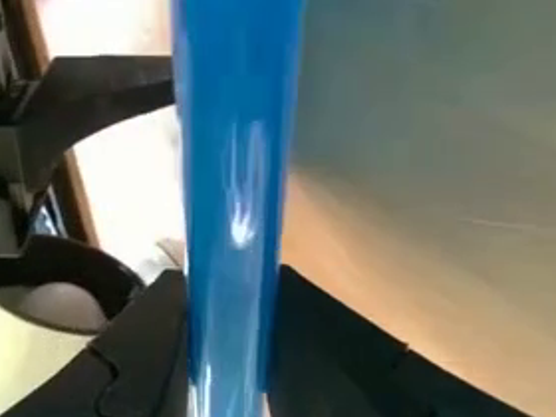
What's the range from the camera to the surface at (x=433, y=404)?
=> Roughly 7 centimetres.
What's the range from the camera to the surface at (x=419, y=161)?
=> Roughly 18 centimetres.
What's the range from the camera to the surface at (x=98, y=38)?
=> Roughly 37 centimetres.
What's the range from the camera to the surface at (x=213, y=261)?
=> Roughly 8 centimetres.
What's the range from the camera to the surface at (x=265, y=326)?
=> Roughly 9 centimetres.
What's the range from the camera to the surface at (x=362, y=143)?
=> Roughly 20 centimetres.
